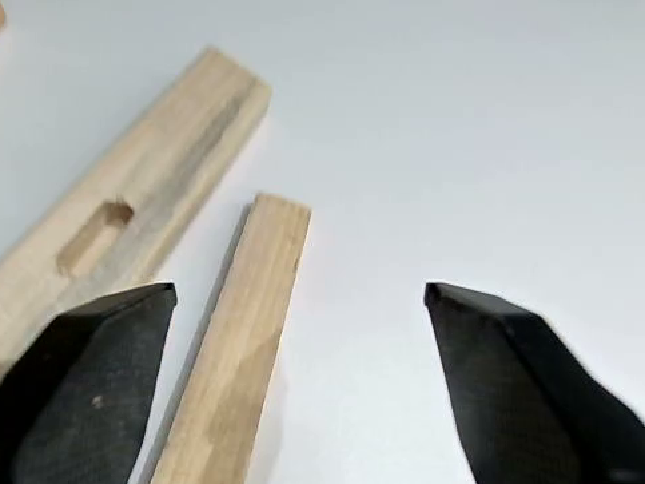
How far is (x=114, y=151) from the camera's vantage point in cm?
14.8

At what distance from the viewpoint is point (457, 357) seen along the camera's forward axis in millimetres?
85

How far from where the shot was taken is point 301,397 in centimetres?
13.8

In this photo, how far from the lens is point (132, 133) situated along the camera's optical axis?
0.15 metres

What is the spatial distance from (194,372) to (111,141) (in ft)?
0.36

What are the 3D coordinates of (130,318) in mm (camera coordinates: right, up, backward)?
(-38, -15, -78)

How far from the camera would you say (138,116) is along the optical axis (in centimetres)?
18.6

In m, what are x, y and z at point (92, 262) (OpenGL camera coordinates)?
(-0.071, -0.006, -0.124)

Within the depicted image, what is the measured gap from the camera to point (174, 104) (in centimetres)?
16.8

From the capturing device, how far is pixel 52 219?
129 millimetres

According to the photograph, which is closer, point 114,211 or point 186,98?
point 114,211

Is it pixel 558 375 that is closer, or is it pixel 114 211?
pixel 558 375

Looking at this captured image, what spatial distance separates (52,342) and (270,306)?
8.1 cm

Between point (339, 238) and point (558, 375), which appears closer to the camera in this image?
point (558, 375)

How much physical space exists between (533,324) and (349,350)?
0.293 feet

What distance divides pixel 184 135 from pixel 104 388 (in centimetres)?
11.5

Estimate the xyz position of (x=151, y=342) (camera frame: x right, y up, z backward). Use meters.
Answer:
(-0.038, -0.023, -0.089)

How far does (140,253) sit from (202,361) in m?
0.04

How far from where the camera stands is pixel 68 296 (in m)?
0.12

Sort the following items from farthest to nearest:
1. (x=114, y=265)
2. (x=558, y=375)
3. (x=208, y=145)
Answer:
(x=208, y=145) > (x=114, y=265) > (x=558, y=375)

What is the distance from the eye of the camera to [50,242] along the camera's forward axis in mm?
124

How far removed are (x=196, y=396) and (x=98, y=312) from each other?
0.186 ft

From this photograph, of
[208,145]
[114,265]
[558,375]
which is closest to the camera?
[558,375]
